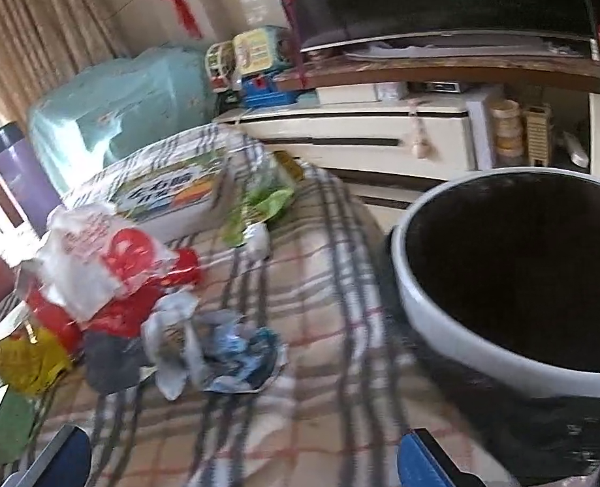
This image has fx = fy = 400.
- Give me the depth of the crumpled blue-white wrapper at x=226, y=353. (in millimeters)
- Looks like 187 mm.
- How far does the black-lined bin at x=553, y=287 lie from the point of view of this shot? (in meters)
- About 0.278 m from the camera.
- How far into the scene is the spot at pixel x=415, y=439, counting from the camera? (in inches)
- About 3.8 in from the camera.
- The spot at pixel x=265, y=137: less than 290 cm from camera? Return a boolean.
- true
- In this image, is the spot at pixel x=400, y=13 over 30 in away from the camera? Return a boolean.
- true
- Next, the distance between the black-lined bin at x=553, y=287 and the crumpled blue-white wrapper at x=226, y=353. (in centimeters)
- I get 26.0 cm.
